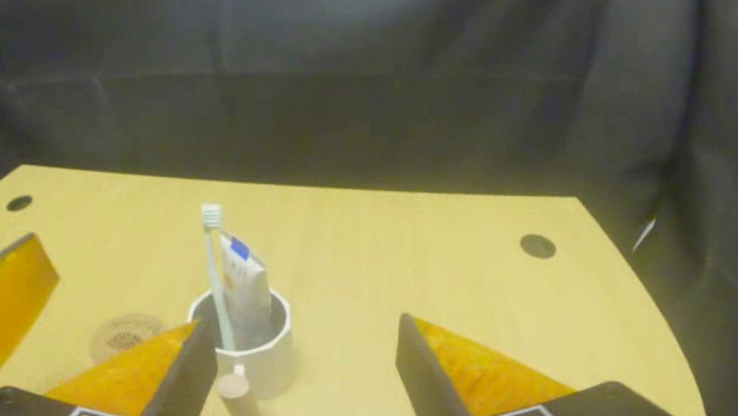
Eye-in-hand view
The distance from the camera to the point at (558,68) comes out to 0.56 metres.
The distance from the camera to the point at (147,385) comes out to 0.09 metres.
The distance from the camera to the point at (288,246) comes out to 0.48 metres.
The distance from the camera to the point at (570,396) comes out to 0.08 metres.
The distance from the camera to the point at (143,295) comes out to 0.37 metres.
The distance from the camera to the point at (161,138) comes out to 0.66 metres.
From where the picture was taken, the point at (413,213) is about 0.57 metres away.
